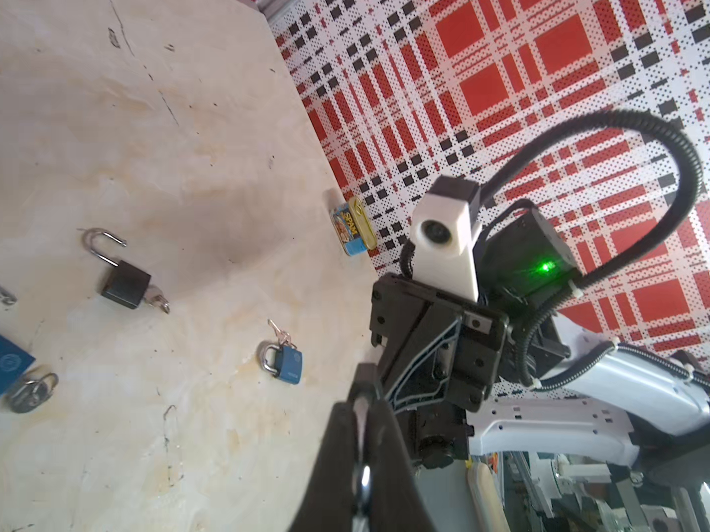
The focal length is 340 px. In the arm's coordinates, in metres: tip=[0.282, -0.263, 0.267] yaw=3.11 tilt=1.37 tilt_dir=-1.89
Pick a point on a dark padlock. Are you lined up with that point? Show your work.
Dark padlock: pixel (126, 288)
Where the gripper would land if it went straight down: (3, 508)
Gap right in the picture ≈ -0.001 m
Gap up in the picture ≈ 0.137 m
Picture right, in the arm's axes = (cos(yaw), sin(yaw)) = (cos(3.11), sin(3.11)) = (-1.000, 0.032)
Picture up, in the arm's axes = (-sin(yaw), cos(yaw)) = (-0.032, -1.000)
Move = gap right × picture right + gap up × picture up = -0.001 × (-1.000, 0.032) + 0.137 × (-0.032, -1.000) = (-0.003, -0.137) m
Goal = tip + move = (0.282, -0.263) + (-0.003, -0.137) = (0.279, -0.400) m
Length of the move = √((-0.003)² + (-0.137)²) = 0.137 m
Lined up (within 0.02 m)? 0.137 ≥ 0.02, so no
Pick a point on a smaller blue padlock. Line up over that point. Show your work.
Smaller blue padlock: pixel (285, 369)
Where the gripper would land if it went straight down: (3, 508)
Gap right in the picture ≈ 0.194 m
Gap up in the picture ≈ 0.138 m
Picture right, in the arm's axes = (cos(yaw), sin(yaw)) = (cos(3.11), sin(3.11)) = (-1.000, 0.032)
Picture up, in the arm's axes = (-sin(yaw), cos(yaw)) = (-0.032, -1.000)
Move = gap right × picture right + gap up × picture up = 0.194 × (-1.000, 0.032) + 0.138 × (-0.032, -1.000) = (-0.198, -0.132) m
Goal = tip + move = (0.282, -0.263) + (-0.198, -0.132) = (0.084, -0.395) m
Length of the move = √((-0.198)² + (-0.132)²) = 0.238 m
Lined up before the move (within 0.02 m)? 0.238 ≥ 0.02, so no
